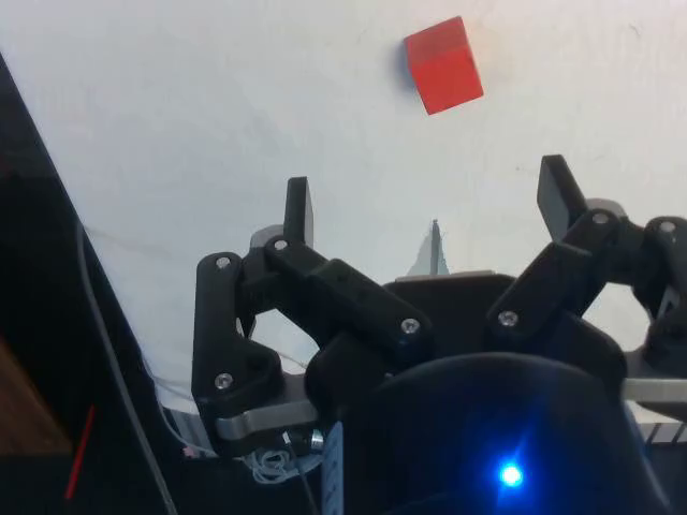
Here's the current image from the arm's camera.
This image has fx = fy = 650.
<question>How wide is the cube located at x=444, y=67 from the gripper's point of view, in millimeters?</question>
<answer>49 millimeters.</answer>
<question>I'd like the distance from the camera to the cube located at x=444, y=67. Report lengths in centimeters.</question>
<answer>51.4 centimeters.</answer>
